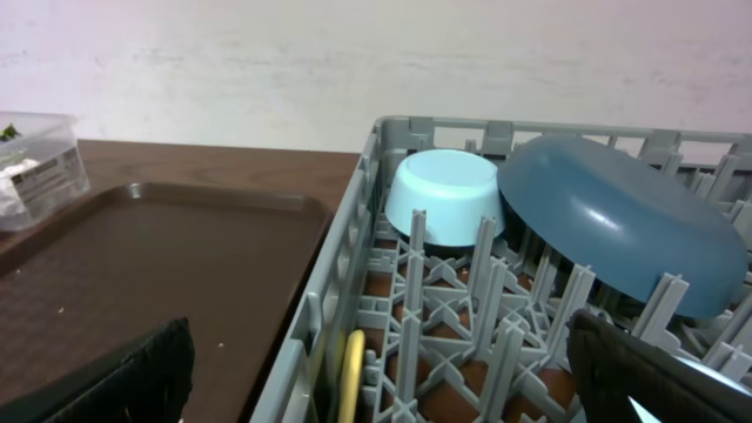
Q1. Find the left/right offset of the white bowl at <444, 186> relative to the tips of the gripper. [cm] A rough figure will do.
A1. Right: 6 centimetres.

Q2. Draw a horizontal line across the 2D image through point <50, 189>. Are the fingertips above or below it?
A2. Below.

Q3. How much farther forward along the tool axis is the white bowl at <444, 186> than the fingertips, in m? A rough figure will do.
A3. 0.23 metres.

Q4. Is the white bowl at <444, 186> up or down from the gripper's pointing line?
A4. Down.

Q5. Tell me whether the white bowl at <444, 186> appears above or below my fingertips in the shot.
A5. Above.

